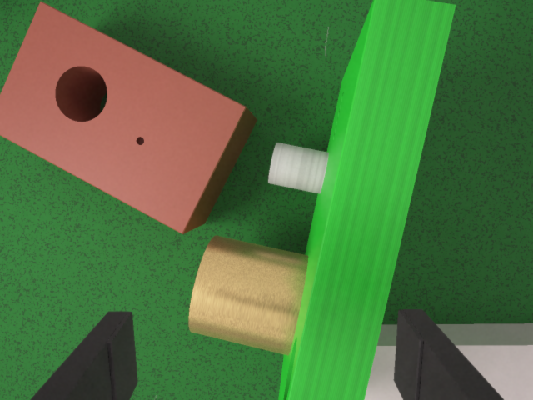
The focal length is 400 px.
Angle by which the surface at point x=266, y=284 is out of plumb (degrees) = 60
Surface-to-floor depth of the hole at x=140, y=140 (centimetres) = 0.4
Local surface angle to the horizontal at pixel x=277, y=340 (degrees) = 28
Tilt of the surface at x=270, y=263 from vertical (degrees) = 34
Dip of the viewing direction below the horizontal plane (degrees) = 83
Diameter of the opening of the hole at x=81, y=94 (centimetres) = 2.8
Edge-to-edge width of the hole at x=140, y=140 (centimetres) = 0.4
